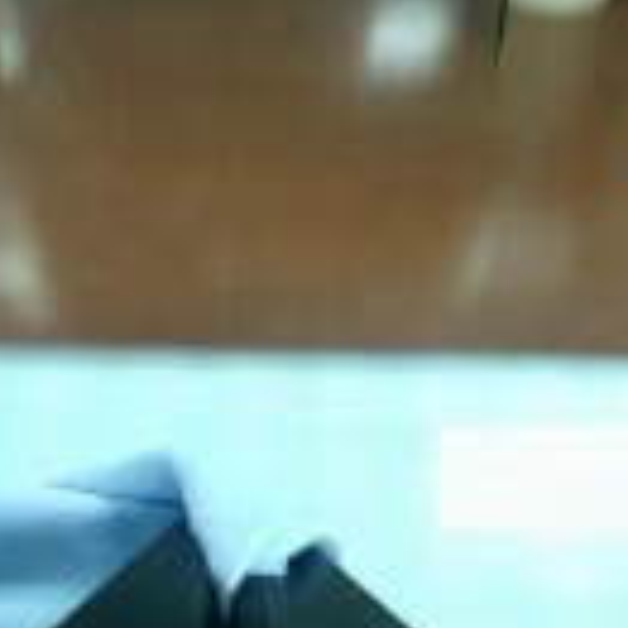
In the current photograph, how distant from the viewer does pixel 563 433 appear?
0.860 metres

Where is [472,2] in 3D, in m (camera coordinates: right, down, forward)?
(0.183, -0.363, 1.302)

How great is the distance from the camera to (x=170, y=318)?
937mm

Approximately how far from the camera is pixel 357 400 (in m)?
0.878

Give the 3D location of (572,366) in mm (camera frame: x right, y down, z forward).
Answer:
(208, 43, 908)

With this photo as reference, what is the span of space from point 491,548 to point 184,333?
0.311m

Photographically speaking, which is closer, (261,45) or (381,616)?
(381,616)

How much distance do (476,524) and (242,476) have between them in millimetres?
174

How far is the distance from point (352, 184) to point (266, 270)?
14.6 cm

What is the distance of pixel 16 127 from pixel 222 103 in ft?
0.715

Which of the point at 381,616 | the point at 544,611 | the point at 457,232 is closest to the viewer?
the point at 381,616

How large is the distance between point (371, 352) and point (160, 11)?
58.2 cm

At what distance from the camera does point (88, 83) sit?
1.182m

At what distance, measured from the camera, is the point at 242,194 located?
1.055 metres

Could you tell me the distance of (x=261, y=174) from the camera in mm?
1076

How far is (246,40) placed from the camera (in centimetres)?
124.5

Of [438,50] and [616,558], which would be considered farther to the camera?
[438,50]

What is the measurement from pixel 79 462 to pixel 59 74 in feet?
1.752

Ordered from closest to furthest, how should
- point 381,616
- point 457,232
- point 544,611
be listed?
point 381,616 → point 544,611 → point 457,232

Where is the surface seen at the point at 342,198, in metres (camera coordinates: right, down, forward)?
(0.027, -0.110, 1.053)

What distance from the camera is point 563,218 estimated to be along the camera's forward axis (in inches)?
40.87

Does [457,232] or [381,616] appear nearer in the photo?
[381,616]

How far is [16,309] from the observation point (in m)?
0.942
